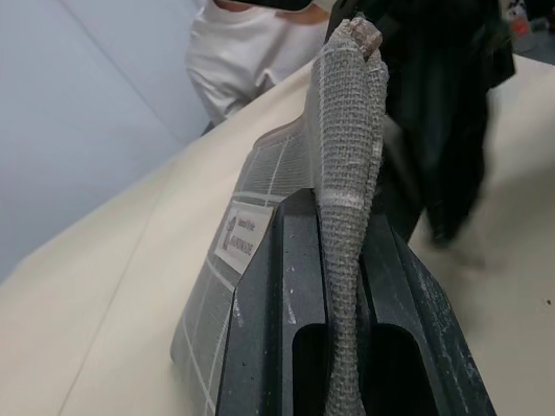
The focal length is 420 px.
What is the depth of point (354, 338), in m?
0.064
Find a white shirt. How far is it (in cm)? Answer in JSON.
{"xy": [223, 71], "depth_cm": 91.2}
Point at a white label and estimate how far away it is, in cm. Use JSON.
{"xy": [246, 225], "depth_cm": 15.7}
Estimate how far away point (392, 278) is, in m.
0.066
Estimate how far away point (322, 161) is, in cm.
7.9
